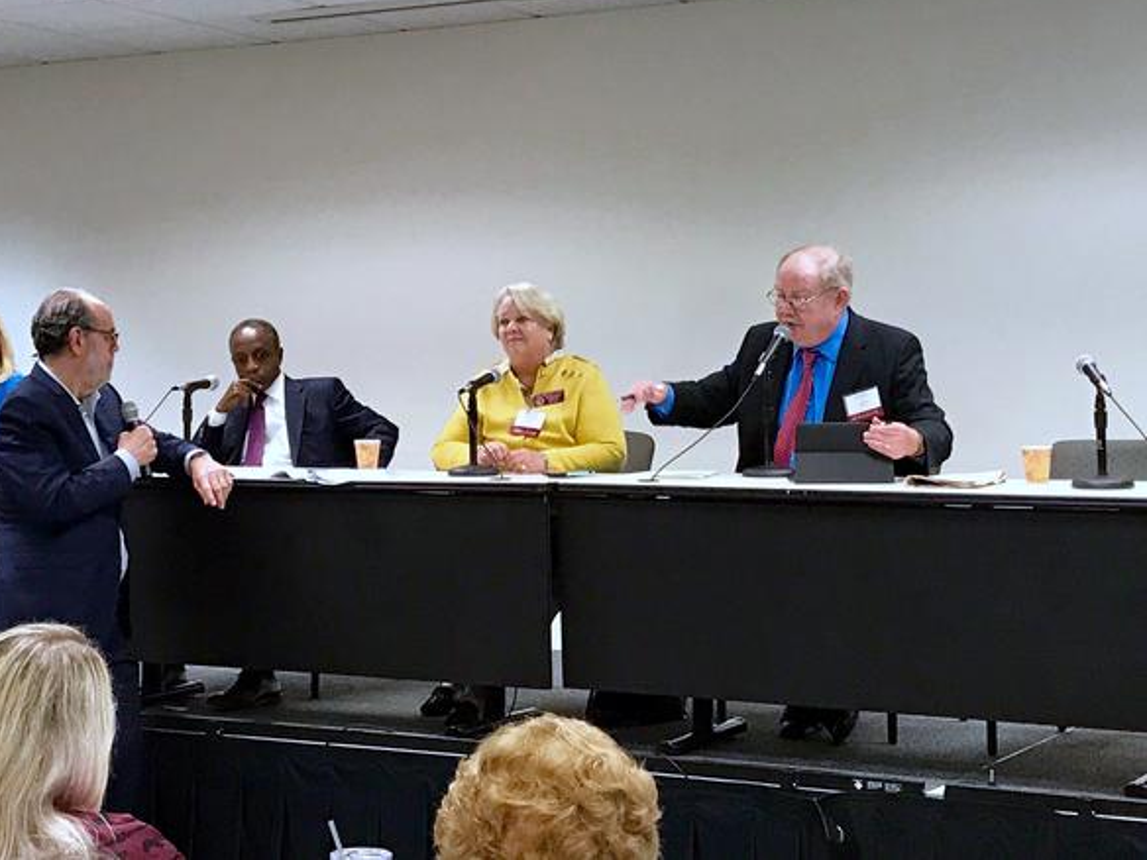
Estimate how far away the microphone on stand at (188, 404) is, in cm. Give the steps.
Edges: (214, 376), (183, 439)
Actual span ≈ 22.3 cm
Span in the image = √((214 − 183)² + (439 − 376)²) = 70 px
Focal length ≈ 1880 px
Depth = focal length × actual span / span in the image = 1880 × 22.3 / 70 = 598.9 cm
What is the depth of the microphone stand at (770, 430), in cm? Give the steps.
Edges: (795, 350), (760, 475)
Actual span ≈ 36.5 cm
Span in the image = √((795 − 760)² + (475 − 350)²) = 130 px
Depth = focal length × actual span / span in the image = 1880 × 36.5 / 130 = 527.8 cm
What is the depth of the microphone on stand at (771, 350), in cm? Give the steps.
Edges: (782, 325), (757, 377)
Actual span ≈ 15.8 cm
Span in the image = √((782 − 757)² + (377 − 325)²) = 58 px
Depth = focal length × actual span / span in the image = 1880 × 15.8 / 58 = 512.1 cm
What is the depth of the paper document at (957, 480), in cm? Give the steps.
Edges: (907, 482), (1007, 477)
Actual span ≈ 23.9 cm
Span in the image = √((1007 − 907)² + (482 − 477)²) = 100 px
Depth = focal length × actual span / span in the image = 1880 × 23.9 / 100 = 449.3 cm
